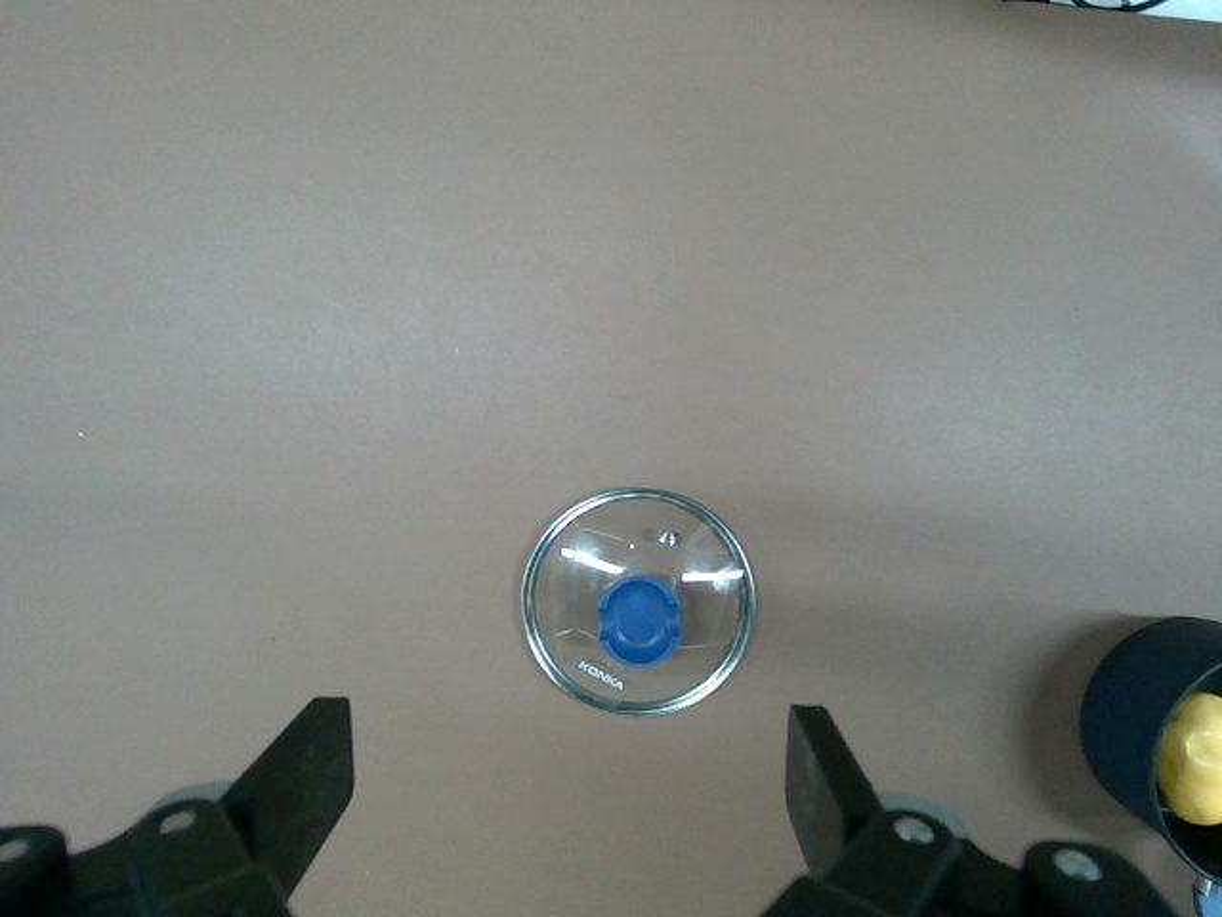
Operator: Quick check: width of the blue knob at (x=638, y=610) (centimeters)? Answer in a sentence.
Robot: Side to side, the width of the blue knob at (x=638, y=610) is about 5.3 cm.
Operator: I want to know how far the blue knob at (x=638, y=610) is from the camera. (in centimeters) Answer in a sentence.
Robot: Seen from the camera, the blue knob at (x=638, y=610) lies at a depth of 50.1 cm.
